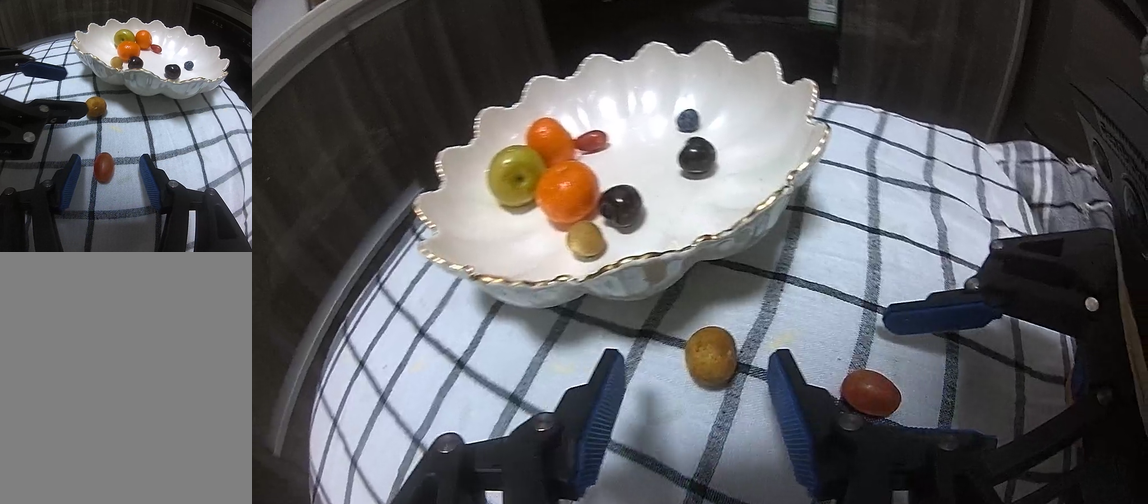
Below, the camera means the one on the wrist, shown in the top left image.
[request] How wide is the red grape tomato at 104,167, so I know how far to open the claw?
[reply] 1.9 centimeters.
[request] Estimate the real-world distance between the white scalloped bowl at 193,88 and the red grape tomato at 104,167.
[reply] 12.4 centimeters.
[request] Distance of the white scalloped bowl at 193,88 from the lens?
[reply] 12.9 centimeters.
